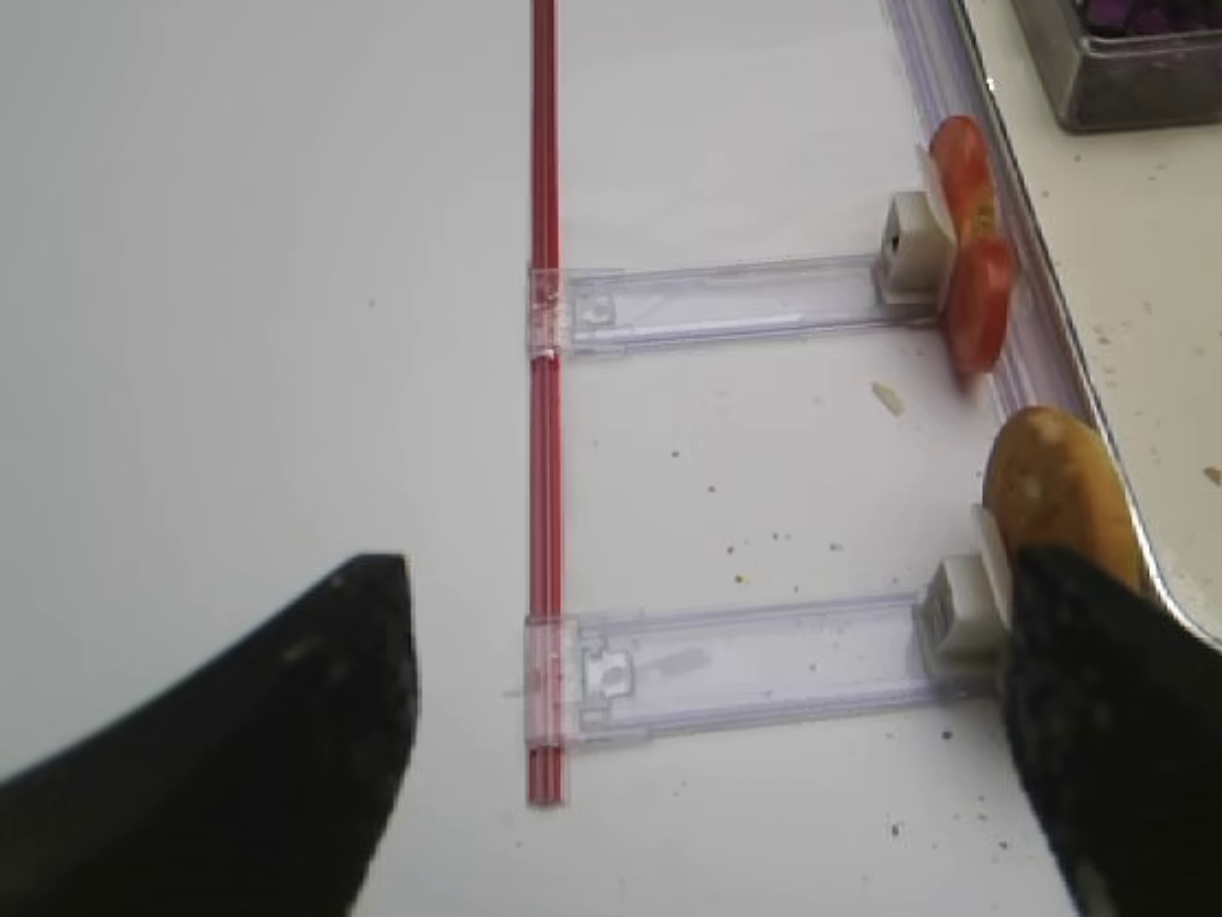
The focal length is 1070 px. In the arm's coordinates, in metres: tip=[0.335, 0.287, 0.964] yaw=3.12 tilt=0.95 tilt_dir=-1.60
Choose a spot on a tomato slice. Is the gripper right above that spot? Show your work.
Tomato slice: pixel (983, 271)
Going straight down, the gripper lands at: (694, 897)
Error right in the image ≈ 0.093 m
Error up in the image ≈ 0.174 m
Image right, in the arm's axes = (cos(yaw), sin(yaw)) = (cos(3.12), sin(3.12)) = (-1.000, 0.022)
Image up, in the arm's axes = (-sin(yaw), cos(yaw)) = (-0.022, -1.000)
Move = error right · image right + error up · image up = 0.093 · (-1.000, 0.022) + 0.174 · (-0.022, -1.000) = (-0.097, -0.172) m
Goal = tip + move = (0.335, 0.287) + (-0.097, -0.172) = (0.238, 0.115) m
Length of the move = √((-0.097)² + (-0.172)²) = 0.197 m
Lined up (within 0.02 m)? 0.197 ≥ 0.02, so no
